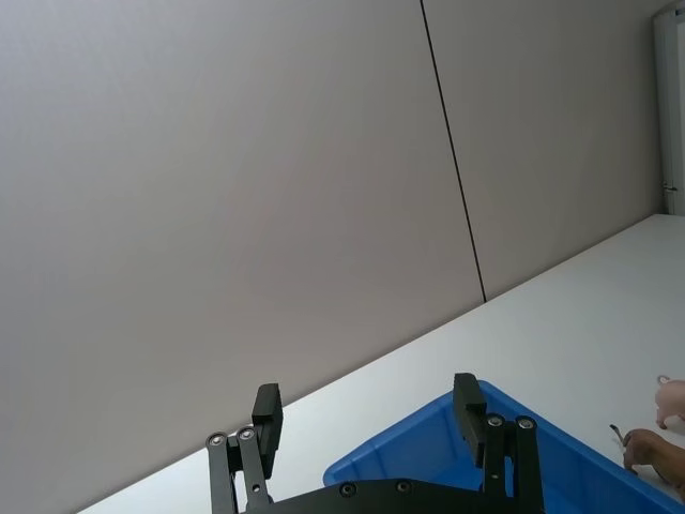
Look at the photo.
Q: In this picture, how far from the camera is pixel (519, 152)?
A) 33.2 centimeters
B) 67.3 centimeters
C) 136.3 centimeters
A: B
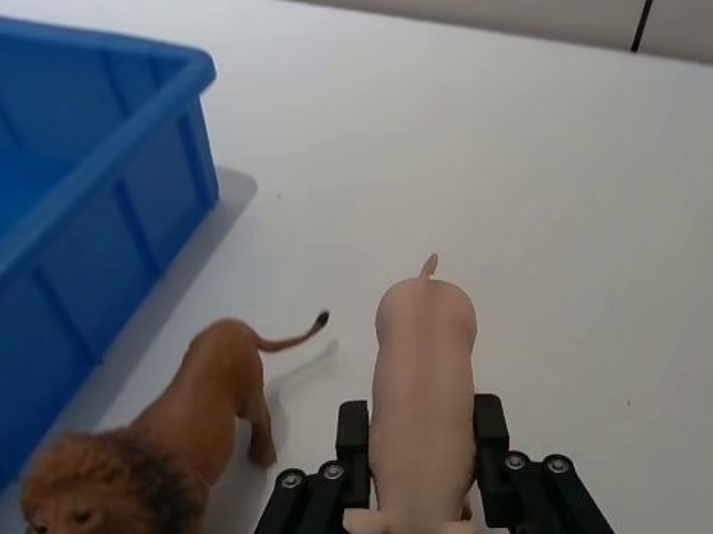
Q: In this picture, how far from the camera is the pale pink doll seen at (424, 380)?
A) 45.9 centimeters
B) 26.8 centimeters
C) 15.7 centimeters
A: C
